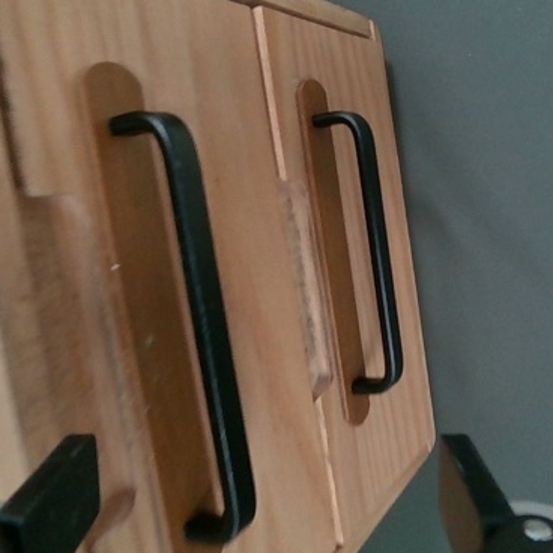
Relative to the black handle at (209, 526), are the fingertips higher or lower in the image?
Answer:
In the image, the fingertips appear higher than the black handle at (209, 526).
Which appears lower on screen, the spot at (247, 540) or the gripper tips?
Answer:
The spot at (247, 540) is lower in the camera image.
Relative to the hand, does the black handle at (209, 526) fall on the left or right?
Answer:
I'm going with left.
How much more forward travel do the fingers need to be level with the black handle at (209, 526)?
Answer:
2.3 inches or so.
